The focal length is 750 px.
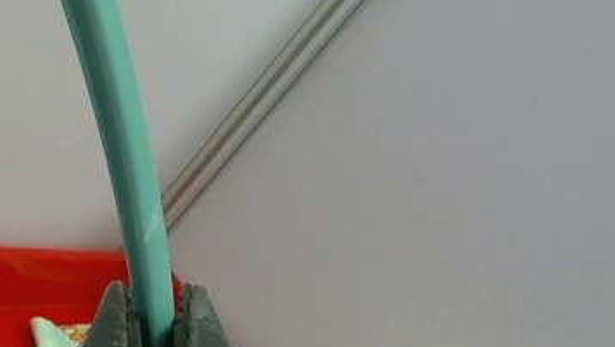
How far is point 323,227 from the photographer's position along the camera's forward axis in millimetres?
860

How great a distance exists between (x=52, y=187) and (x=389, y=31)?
1.303ft

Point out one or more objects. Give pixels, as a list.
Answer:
- teal hanger (109, 66)

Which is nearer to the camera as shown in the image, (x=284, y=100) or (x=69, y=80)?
(x=69, y=80)

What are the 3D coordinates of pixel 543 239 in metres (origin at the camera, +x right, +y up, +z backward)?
(0.222, -0.065, -0.776)

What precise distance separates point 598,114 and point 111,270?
52.9cm

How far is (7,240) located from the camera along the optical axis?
2.387 ft

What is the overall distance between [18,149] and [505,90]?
48.0 cm

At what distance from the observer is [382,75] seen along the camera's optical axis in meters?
0.843

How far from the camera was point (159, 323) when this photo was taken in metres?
0.115

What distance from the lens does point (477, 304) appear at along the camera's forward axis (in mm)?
795

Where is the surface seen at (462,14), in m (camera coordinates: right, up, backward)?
(0.152, 0.162, -0.817)

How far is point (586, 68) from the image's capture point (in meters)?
0.769

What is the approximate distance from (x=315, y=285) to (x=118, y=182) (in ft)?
2.492

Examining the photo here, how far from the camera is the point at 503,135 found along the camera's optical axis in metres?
0.794

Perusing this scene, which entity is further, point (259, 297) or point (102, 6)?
point (259, 297)

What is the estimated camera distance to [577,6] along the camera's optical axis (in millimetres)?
776
